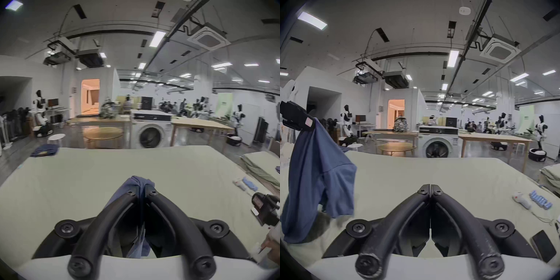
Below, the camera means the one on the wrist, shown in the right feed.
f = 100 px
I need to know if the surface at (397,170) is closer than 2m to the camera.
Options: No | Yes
Yes

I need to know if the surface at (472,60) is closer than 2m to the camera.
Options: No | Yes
No

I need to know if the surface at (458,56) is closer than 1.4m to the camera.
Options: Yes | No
No

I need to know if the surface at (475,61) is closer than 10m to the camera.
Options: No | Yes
Yes

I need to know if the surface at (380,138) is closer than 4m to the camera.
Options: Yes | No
Yes

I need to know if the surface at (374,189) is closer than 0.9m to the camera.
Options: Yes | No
Yes

